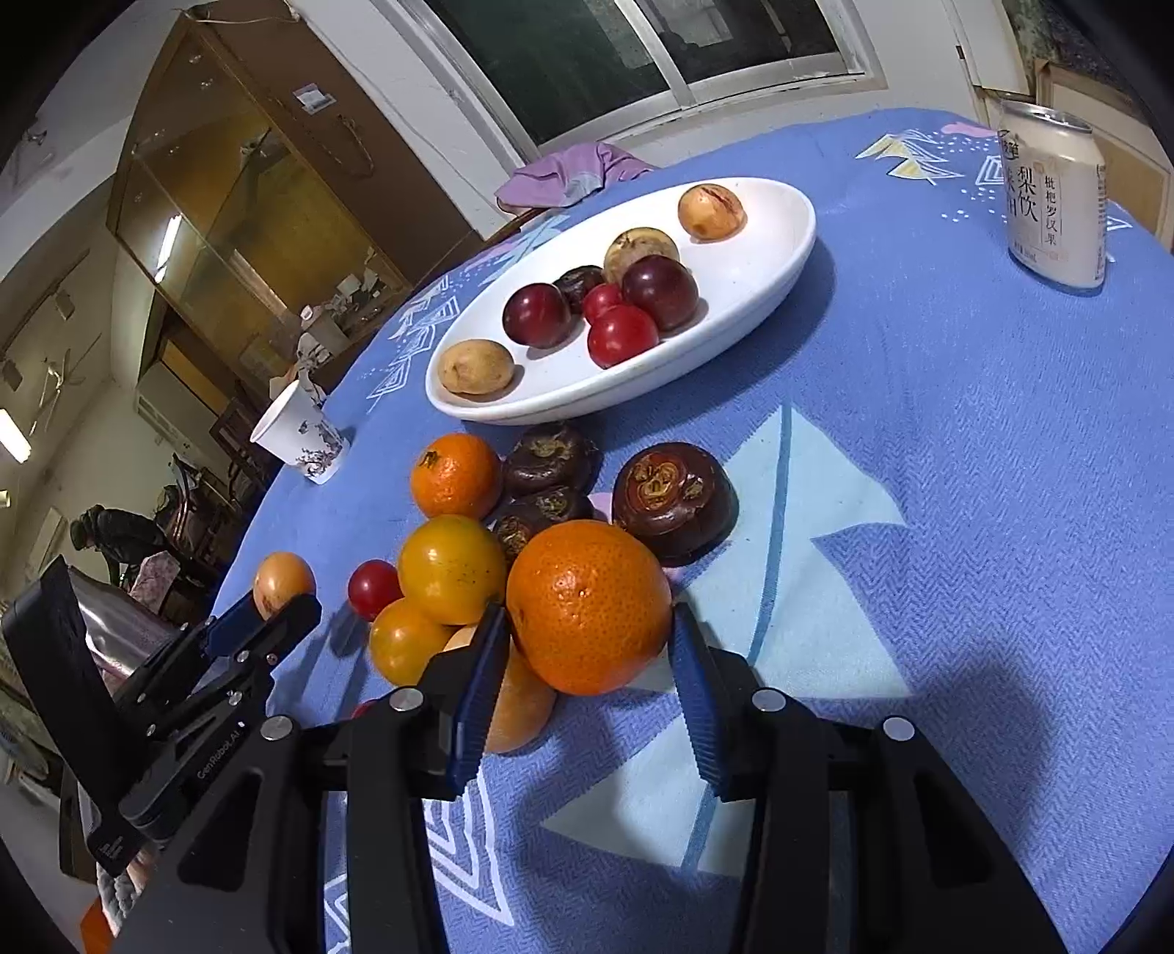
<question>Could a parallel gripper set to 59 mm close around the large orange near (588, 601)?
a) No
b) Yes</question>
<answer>b) Yes</answer>
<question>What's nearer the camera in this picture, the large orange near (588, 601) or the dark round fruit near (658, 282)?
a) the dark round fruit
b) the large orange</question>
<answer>b) the large orange</answer>
